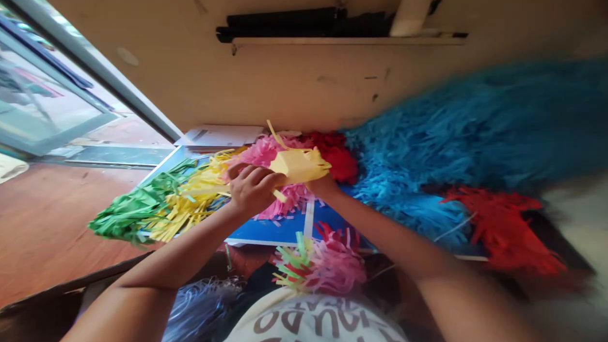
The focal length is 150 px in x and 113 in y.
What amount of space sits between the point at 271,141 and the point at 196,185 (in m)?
0.310

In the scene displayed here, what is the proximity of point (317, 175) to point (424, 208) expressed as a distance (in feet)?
1.185

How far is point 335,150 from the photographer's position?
1.852 ft

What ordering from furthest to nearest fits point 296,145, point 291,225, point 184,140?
1. point 184,140
2. point 296,145
3. point 291,225

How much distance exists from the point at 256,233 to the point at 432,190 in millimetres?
538

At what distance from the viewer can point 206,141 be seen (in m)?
0.645

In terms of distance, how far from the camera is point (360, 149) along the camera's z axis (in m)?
0.576

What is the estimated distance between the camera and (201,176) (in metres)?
0.523

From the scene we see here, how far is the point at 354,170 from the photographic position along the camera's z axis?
1.693ft

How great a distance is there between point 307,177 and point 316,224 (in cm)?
23.2

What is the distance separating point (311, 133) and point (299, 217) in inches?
19.32

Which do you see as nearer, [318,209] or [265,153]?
[318,209]

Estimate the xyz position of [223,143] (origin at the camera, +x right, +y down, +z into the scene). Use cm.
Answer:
(-32.9, -14.9, 62.7)

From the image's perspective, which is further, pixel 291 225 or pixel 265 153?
pixel 265 153

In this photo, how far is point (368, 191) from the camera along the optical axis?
48.2cm

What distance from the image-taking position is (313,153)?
0.331 m

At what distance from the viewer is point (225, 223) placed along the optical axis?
253mm

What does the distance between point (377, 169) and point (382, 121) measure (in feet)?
0.722

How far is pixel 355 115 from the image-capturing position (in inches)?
23.89

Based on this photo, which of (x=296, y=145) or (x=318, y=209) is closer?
(x=318, y=209)

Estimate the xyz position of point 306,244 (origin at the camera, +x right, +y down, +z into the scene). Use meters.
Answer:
(0.007, 0.242, 0.382)

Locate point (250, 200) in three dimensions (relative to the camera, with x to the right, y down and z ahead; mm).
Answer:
(-83, 60, 239)

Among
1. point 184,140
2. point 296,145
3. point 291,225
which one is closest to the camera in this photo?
point 291,225
